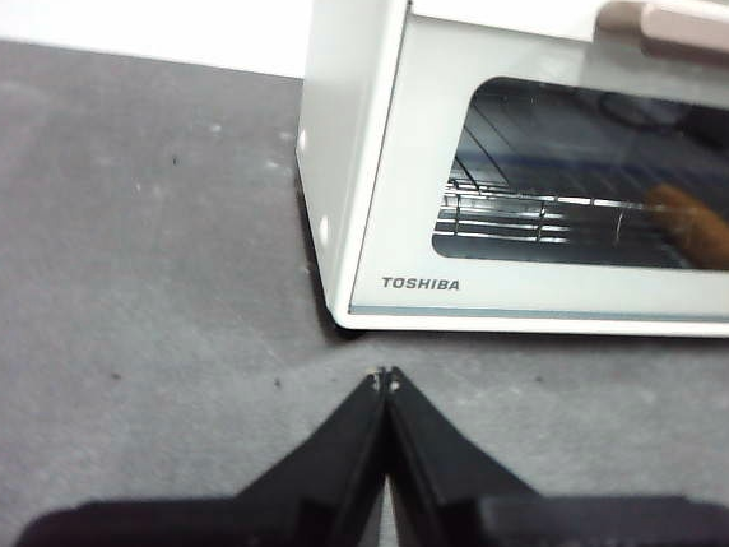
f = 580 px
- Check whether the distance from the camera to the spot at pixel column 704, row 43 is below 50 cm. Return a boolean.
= true
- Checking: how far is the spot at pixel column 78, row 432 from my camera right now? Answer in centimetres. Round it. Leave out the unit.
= 24
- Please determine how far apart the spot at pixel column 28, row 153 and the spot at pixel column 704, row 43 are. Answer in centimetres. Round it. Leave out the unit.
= 43
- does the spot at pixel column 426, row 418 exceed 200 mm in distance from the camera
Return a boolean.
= false
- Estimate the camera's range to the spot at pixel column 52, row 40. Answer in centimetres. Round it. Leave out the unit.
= 65
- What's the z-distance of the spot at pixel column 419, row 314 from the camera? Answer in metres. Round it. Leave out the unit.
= 0.29
